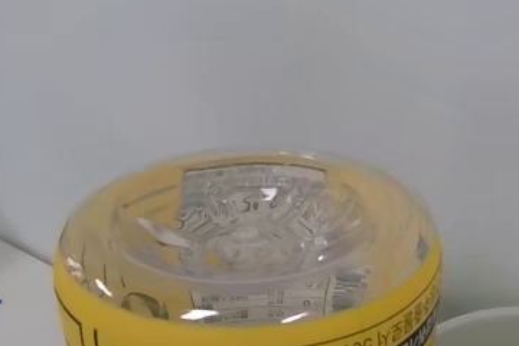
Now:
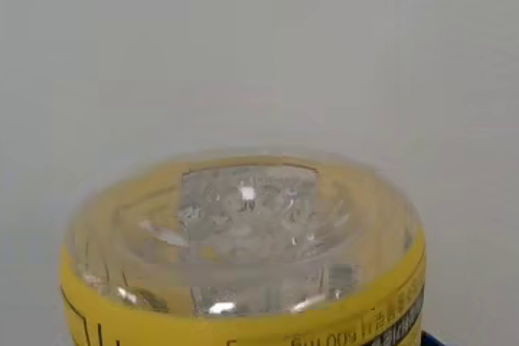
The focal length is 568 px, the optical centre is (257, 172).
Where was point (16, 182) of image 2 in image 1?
[356, 61]
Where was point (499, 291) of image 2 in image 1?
out of view
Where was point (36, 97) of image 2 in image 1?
out of view
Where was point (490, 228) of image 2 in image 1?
out of view
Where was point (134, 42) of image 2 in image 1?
out of view
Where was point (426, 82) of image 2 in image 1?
out of view
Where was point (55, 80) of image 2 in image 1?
out of view
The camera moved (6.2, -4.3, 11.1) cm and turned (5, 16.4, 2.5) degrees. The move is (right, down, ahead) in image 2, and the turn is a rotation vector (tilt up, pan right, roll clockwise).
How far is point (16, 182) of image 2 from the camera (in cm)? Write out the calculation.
In image 1: (356, 61)
Lens distortion: small
With the camera's turn undone = (356, 61) rotated by (-5, -16.4, -2.5) degrees = (188, 112)
Parallax in x = 188 - 16 = 172 px
Pixels from centre = 188 - 257 = -69 px
Depth = (focal length · move right - pixels from centre · move ahead) / parallax = (568 · 6.2 - (-69) · 11.1) / 172 = (3521.6 - (-765.9)) / 172 = 4287.5 / 172 = 24.9 cm
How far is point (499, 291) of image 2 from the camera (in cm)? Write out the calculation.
In image 1: out of view, so can't triangulate
Depth by eye ≈ 19.6 cm
